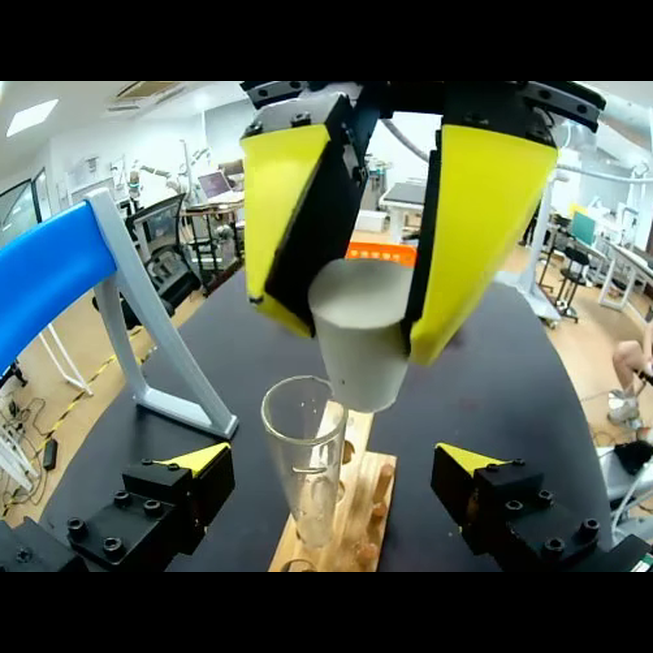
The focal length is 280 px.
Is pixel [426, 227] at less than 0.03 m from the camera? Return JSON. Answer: {"estimate": false}
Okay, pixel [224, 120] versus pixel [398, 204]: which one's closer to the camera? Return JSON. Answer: {"estimate": "pixel [398, 204]"}
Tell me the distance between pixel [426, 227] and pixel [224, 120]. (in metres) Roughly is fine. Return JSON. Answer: {"estimate_m": 6.5}
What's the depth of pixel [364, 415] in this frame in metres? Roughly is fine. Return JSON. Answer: {"estimate_m": 0.2}
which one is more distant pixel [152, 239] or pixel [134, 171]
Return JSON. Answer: {"estimate": "pixel [152, 239]"}
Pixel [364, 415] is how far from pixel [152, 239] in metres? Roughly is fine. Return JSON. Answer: {"estimate_m": 5.3}
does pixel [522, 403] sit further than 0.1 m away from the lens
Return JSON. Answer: {"estimate": true}
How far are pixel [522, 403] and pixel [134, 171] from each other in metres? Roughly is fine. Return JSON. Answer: {"estimate_m": 2.9}
